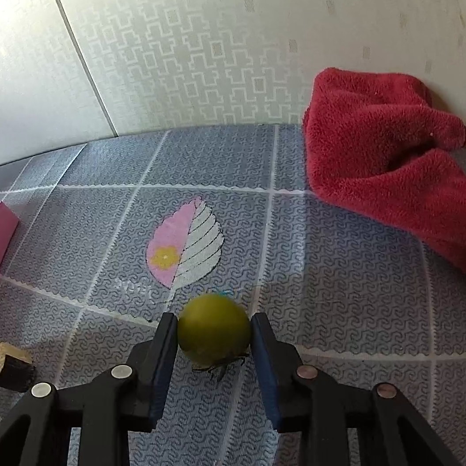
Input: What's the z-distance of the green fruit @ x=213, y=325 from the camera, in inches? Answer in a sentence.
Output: The green fruit @ x=213, y=325 appears at a camera distance of 4.1 inches.
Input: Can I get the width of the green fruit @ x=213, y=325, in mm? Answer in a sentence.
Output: In reality, the green fruit @ x=213, y=325 is 30 millimetres wide.
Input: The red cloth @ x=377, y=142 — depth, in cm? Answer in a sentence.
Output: From the lens, the red cloth @ x=377, y=142 is about 12.1 centimetres away.
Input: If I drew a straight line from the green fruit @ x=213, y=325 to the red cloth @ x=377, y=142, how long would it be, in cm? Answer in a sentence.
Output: Measured in 3D, the distance from the green fruit @ x=213, y=325 to the red cloth @ x=377, y=142 is 12.8 centimetres.
